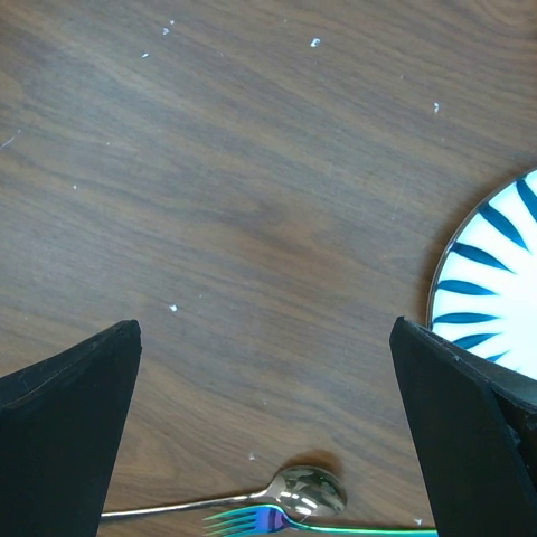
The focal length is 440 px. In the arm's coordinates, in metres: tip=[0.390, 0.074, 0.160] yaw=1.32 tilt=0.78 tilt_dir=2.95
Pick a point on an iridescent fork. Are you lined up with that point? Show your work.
Iridescent fork: at (257, 519)
Spot straight below the gripper: (279, 279)
Error right in the image ~ -0.015 m
Error up in the image ~ -0.177 m
Image right, in the arm's axes = (cos(yaw), sin(yaw)) = (cos(1.32), sin(1.32)) = (0.248, 0.969)
Image up, in the arm's axes = (-sin(yaw), cos(yaw)) = (-0.969, 0.248)
Move = error right * image right + error up * image up = -0.015 * (0.248, 0.969) + (-0.177) * (-0.969, 0.248) = (0.168, -0.058) m
Goal = tip + move = (0.390, 0.074) + (0.168, -0.058) = (0.558, 0.016) m
Length of the move = sqrt(0.168**2 + (-0.058)**2) = 0.178 m
Lined up (within 0.02 m)? 0.178 >= 0.02, so no
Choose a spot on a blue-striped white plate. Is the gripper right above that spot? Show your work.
Blue-striped white plate: at (524, 290)
Spot straight below the gripper: (279, 279)
Error right in the image ~ 0.157 m
Error up in the image ~ -0.004 m
Image right, in the arm's axes = (cos(yaw), sin(yaw)) = (cos(1.32), sin(1.32)) = (0.248, 0.969)
Image up, in the arm's axes = (-sin(yaw), cos(yaw)) = (-0.969, 0.248)
Move = error right * image right + error up * image up = 0.157 * (0.248, 0.969) + (-0.004) * (-0.969, 0.248) = (0.043, 0.151) m
Goal = tip + move = (0.390, 0.074) + (0.043, 0.151) = (0.433, 0.225) m
Length of the move = sqrt(0.043**2 + 0.151**2) = 0.157 m
Lined up (within 0.02 m)? 0.157 >= 0.02, so no
